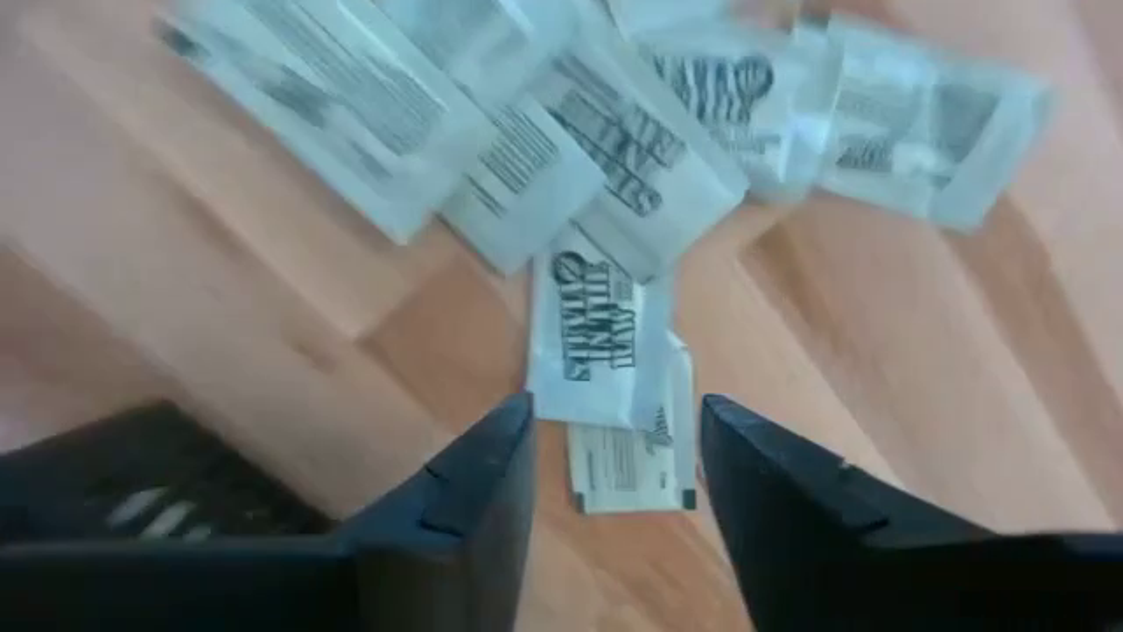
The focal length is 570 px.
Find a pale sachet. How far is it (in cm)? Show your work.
Location: (599, 315)
Opposite edges: (532, 322), (663, 334)
Span in pixels = √((663 − 532)² + (334 − 322)²) = 132 px
Real span ≈ 3.3 cm
Distance from the camera = focal length × real span / span in pixels = 570 × 3.3 / 132 = 14.2 cm
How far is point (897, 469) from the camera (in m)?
0.166
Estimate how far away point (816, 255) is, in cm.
14.2
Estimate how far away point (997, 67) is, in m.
0.126
